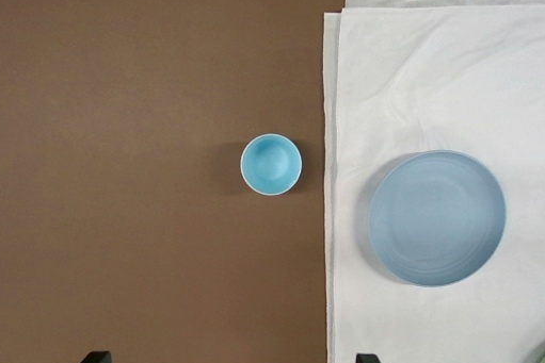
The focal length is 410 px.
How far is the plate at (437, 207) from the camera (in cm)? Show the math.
Real size ≈ 19.3 cm
Opposite edges: (369, 218), (505, 218)
Size in pixels = 505 - 369 = 136 px
Distance from the camera = focal length · real size / size in pixels = 410 · 19.3 / 136 = 58.2 cm
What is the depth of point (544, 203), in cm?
59.7
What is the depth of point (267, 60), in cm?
57.3
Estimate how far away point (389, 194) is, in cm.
59.3
